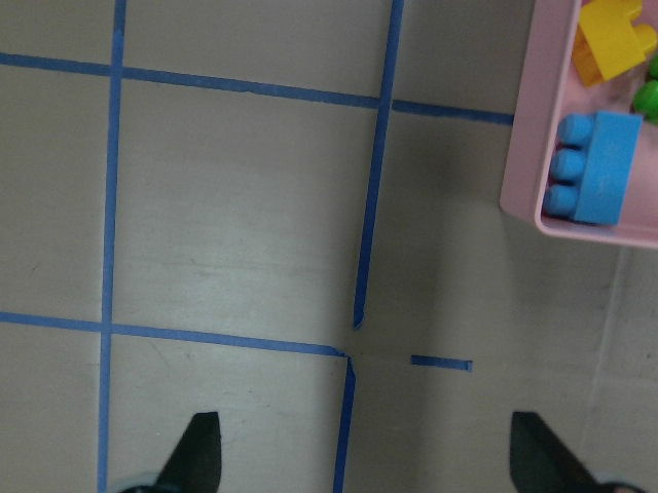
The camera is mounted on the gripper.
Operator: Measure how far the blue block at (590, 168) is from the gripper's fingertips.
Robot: 34.2 centimetres.
